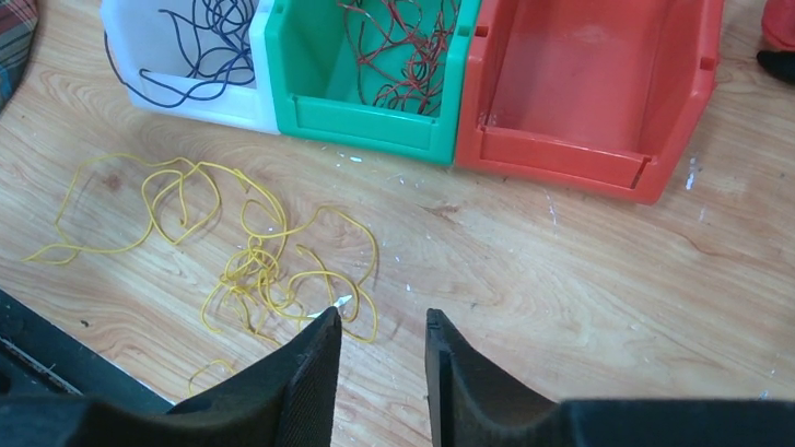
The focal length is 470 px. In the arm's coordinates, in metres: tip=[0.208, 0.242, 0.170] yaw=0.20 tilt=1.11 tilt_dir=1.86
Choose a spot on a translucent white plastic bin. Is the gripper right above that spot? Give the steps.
Translucent white plastic bin: pixel (139, 26)
Spot straight below the gripper: (437, 346)
Error right in the picture ≈ -0.192 m
Error up in the picture ≈ 0.210 m
Picture right, in the arm's axes = (cos(yaw), sin(yaw)) = (cos(0.20), sin(0.20)) = (0.980, 0.199)
Picture up, in the arm's axes = (-sin(yaw), cos(yaw)) = (-0.199, 0.980)
Move = error right * picture right + error up * picture up = -0.192 * (0.980, 0.199) + 0.210 * (-0.199, 0.980) = (-0.230, 0.168) m
Goal = tip + move = (0.208, 0.242) + (-0.230, 0.168) = (-0.022, 0.410) m
Distance to move = sqrt((-0.230)^2 + 0.168^2) = 0.285 m
Lined up (within 0.02 m)? 0.285 >= 0.02, so no
